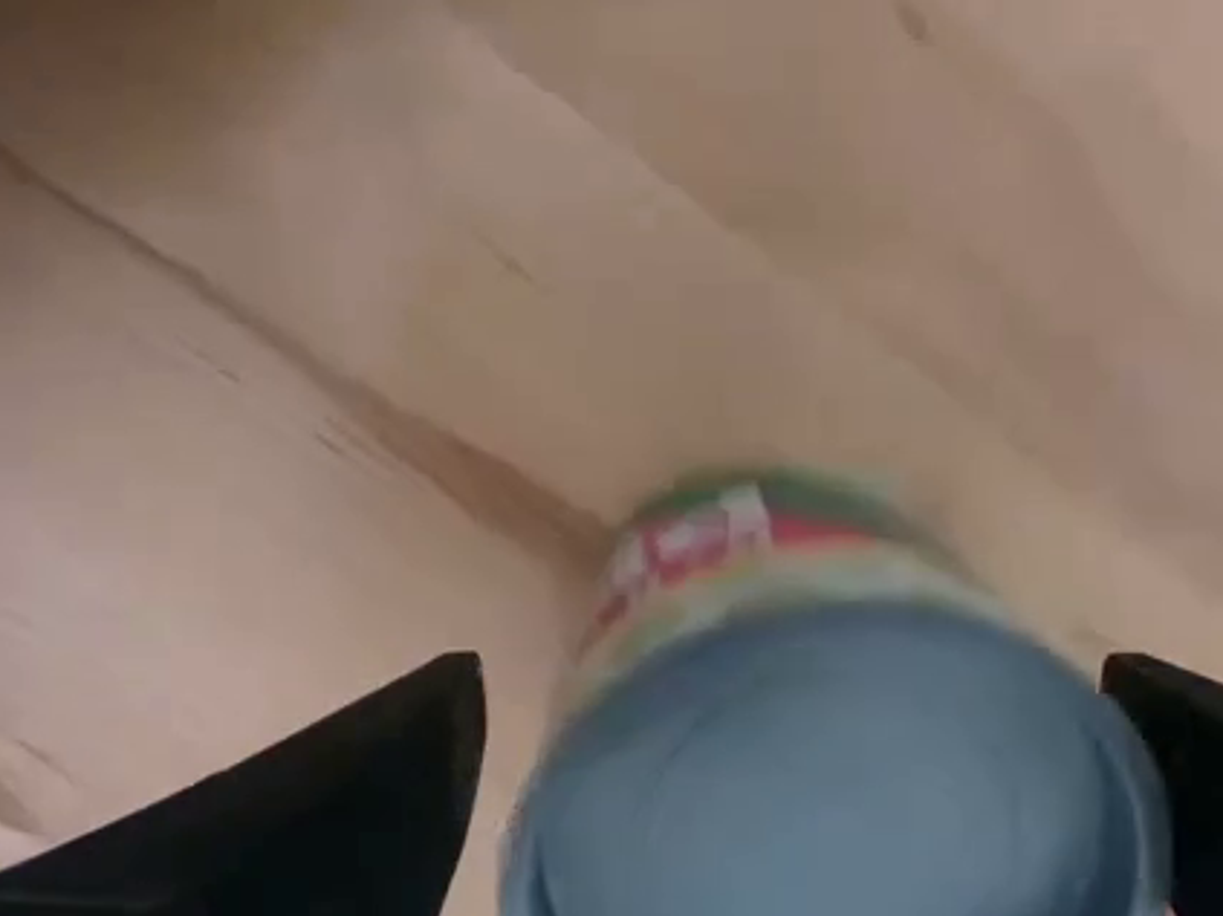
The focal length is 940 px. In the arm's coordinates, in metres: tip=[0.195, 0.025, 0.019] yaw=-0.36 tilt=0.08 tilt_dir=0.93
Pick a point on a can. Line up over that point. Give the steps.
Can: pixel (831, 767)
Going straight down, the gripper lands at: (808, 687)
Gap right in the picture ≈ 0.000 m
Gap up in the picture ≈ 0.001 m
Picture right, in the arm's axes = (cos(yaw), sin(yaw)) = (cos(-0.36), sin(-0.36)) = (0.936, -0.352)
Picture up, in the arm's axes = (-sin(yaw), cos(yaw)) = (0.352, 0.936)
Move = gap right · picture right + gap up · picture up = 0.000 · (0.936, -0.352) + 0.001 · (0.352, 0.936) = (0.000, 0.001) m
New position = tip + move = (0.195, 0.025) + (0.000, 0.001) = (0.195, 0.026) m
Length of the move = √(0.000² + 0.001²) = 0.001 m
Lined up before moving (within 0.02 m)? 0.001 < 0.02, so yes
